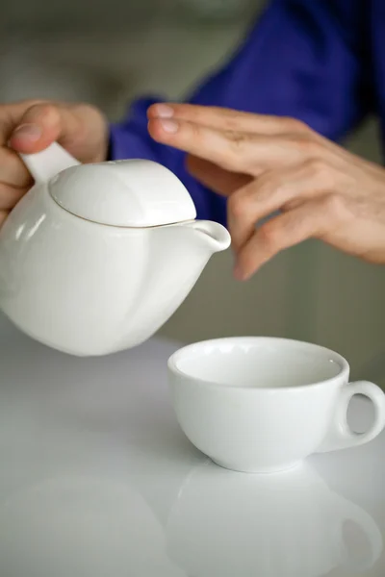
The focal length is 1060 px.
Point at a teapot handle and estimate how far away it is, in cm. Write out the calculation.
Position in the image: (48, 163)
Edges: (27, 167), (72, 157)
Span in the image = √((72 - 27)² + (167 - 157)²) = 46 px
True span ≈ 2.7 cm
Distance = focal length × true span / span in the image = 1060 × 2.7 / 46 = 62.2 cm
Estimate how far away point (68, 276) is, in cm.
57.2
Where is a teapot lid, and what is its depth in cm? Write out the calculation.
Position in the image: (123, 194)
Edges: (48, 185), (192, 202)
Span in the image = √((192 - 48)² + (202 - 185)²) = 145 px
True span ≈ 7.8 cm
Distance = focal length × true span / span in the image = 1060 × 7.8 / 145 = 57.0 cm
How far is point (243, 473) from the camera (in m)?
0.54
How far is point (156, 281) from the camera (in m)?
0.57
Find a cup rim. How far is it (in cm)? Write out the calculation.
Position in the image: (254, 339)
Edges: (167, 361), (348, 366)
Span in the image = √((348 - 167)² + (366 - 361)²) = 181 px
True span ≈ 9.3 cm
Distance = focal length × true span / span in the image = 1060 × 9.3 / 181 = 54.5 cm
